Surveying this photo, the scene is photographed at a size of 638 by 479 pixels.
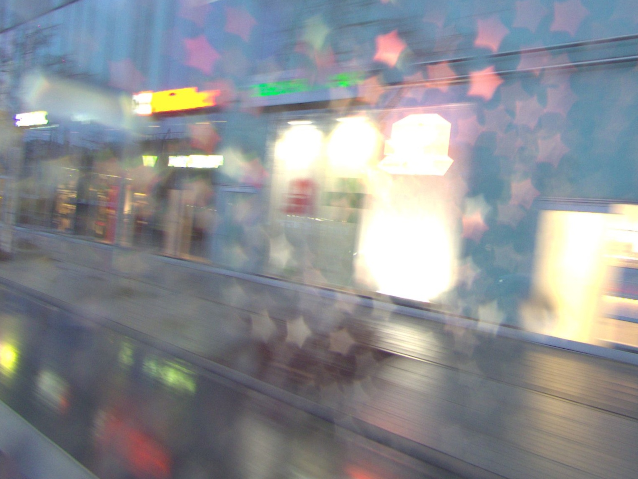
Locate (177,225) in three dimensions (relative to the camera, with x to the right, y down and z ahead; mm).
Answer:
(-4201, -396, 12760)

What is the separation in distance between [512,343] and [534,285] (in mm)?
1032

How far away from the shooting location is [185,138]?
12710 mm

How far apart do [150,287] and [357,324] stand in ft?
13.7

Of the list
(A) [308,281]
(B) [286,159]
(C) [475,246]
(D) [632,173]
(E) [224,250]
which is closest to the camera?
(B) [286,159]

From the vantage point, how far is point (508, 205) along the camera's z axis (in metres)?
7.18

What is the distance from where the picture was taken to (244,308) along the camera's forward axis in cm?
749

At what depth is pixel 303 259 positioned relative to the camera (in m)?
9.72

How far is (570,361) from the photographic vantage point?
634 centimetres

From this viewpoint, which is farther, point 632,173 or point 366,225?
point 366,225

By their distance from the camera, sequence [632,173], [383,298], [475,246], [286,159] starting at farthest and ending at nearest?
[383,298], [475,246], [632,173], [286,159]

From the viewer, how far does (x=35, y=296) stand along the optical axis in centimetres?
715

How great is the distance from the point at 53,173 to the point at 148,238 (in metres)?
7.24

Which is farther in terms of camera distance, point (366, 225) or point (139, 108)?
point (366, 225)

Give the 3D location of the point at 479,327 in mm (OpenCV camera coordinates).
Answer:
(2944, 1550, 7375)

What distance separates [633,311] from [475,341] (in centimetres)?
244

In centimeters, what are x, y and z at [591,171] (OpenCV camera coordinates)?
(444, -107, 647)

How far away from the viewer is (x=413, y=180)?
8.58m

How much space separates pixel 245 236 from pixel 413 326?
5.55 meters

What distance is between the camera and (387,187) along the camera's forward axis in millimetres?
8850

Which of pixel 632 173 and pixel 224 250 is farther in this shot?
pixel 224 250

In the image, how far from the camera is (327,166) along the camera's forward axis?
4.97 metres

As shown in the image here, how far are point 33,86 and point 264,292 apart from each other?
7493 millimetres
